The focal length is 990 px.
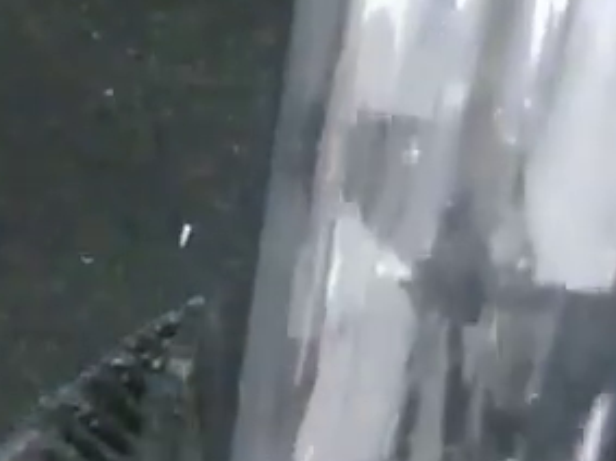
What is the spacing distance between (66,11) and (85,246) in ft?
0.098

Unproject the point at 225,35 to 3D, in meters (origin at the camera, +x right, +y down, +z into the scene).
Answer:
(-0.010, -0.023, 0.117)

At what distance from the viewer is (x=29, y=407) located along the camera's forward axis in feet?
0.444

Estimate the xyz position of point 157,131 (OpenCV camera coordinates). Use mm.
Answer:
(-19, -12, 122)

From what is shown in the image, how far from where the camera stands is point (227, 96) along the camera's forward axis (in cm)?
12.0

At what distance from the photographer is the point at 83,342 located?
0.433 feet

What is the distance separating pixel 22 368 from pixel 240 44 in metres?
0.053

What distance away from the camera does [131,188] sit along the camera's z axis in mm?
124

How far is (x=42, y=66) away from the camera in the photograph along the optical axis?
0.391 ft

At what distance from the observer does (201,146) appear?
4.81 inches

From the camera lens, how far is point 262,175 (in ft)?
0.405

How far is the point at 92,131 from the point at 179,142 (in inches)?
0.43

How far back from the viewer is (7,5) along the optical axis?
0.117 m

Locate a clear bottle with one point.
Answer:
(497, 133)
